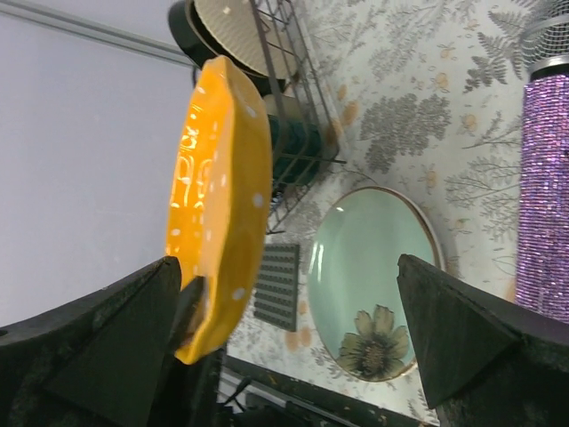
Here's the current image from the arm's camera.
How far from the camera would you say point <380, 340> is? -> 15.2 in, roughly.
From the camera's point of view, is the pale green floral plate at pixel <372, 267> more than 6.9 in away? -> yep
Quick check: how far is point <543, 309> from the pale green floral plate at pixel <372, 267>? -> approx 7.7 in
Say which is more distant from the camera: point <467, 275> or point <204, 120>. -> Point <467, 275> is farther.
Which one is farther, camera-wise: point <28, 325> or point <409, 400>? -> Point <409, 400>.
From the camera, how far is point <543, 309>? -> Roughly 9.5 in.
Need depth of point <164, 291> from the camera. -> Estimated at 5.2 in.
